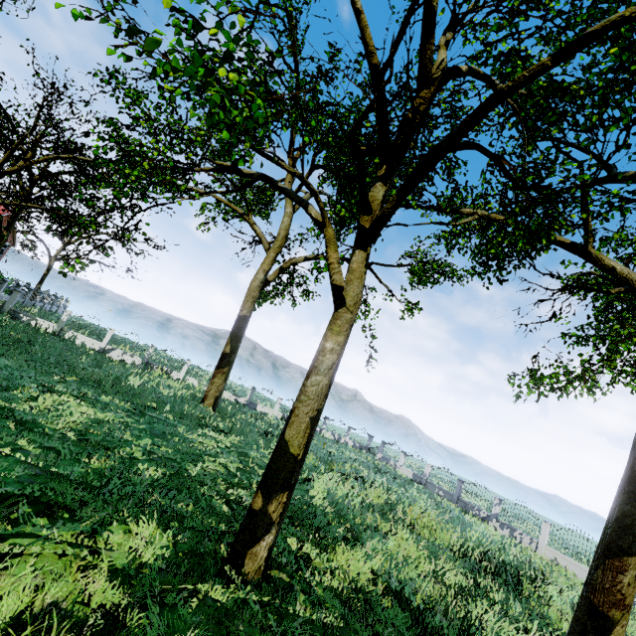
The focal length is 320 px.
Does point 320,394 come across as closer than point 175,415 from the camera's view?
Yes

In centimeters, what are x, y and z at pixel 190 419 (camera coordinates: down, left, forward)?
(524, 656, 1634)

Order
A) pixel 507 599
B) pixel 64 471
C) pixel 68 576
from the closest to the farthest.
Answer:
1. pixel 68 576
2. pixel 64 471
3. pixel 507 599

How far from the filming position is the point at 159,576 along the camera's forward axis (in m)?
5.12

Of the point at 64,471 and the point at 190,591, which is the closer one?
the point at 190,591

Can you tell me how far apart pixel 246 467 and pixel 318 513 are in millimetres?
3527

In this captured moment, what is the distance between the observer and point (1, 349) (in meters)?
14.2

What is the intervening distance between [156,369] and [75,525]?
2394 cm

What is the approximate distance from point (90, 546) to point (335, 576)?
5.07 m

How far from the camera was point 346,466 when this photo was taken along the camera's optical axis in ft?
69.0

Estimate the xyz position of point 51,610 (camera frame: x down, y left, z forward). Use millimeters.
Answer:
(3284, 2994, 3568)

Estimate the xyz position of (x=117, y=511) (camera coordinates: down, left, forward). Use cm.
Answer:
(386, 400, 635)

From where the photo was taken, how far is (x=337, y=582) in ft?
23.1

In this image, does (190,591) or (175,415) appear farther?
(175,415)

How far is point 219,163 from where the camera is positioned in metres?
11.7

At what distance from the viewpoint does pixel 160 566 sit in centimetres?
529

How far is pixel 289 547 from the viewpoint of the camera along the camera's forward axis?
7.65 meters

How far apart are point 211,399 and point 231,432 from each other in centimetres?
411

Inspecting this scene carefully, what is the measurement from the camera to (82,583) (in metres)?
4.40

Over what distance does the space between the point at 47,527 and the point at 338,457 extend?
804 inches

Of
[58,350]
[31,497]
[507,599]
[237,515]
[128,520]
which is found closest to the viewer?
[31,497]

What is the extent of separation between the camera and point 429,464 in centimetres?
2881

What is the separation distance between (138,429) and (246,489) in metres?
4.68
